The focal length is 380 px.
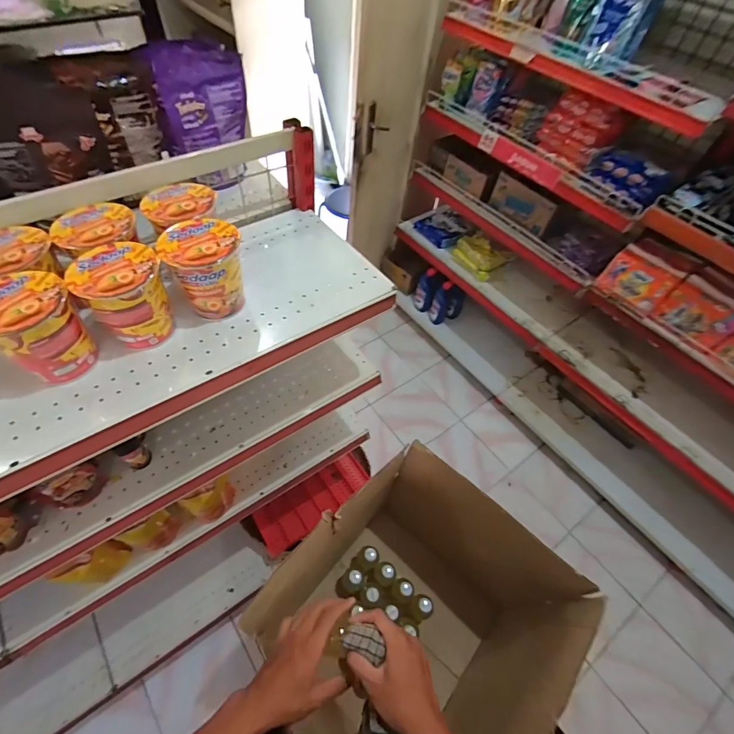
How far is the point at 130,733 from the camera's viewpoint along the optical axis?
1035 mm

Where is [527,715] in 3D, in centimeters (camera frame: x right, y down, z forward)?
(22.0, 48.3, 52.6)

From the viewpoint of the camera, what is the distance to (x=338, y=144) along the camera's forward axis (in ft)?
8.524

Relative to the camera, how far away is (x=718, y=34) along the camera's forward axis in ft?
3.615

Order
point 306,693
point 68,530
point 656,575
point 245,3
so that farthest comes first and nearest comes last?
point 245,3
point 656,575
point 68,530
point 306,693

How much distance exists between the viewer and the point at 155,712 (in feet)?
3.503

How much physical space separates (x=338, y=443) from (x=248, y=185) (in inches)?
25.60

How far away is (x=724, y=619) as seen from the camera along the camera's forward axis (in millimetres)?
1340

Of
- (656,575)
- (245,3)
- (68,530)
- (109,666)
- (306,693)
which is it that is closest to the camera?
(306,693)

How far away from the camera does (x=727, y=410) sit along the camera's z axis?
1298 mm

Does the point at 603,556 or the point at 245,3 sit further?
the point at 245,3

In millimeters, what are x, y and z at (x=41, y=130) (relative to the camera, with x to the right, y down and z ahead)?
(-451, -326, 516)

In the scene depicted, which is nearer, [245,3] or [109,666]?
[109,666]

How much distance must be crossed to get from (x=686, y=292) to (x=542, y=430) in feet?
2.440

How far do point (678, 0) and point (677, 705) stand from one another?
2050 millimetres

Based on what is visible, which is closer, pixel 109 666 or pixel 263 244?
pixel 263 244

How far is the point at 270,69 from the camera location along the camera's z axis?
211.3cm

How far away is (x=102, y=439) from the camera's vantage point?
18.14 inches

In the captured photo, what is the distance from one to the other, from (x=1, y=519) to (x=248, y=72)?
2.377m

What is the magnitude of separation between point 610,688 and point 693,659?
1.033 feet

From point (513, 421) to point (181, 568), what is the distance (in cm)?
140.9

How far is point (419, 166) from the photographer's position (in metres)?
1.698

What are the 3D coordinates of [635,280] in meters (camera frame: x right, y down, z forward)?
(0.803, -0.258, 1.221)
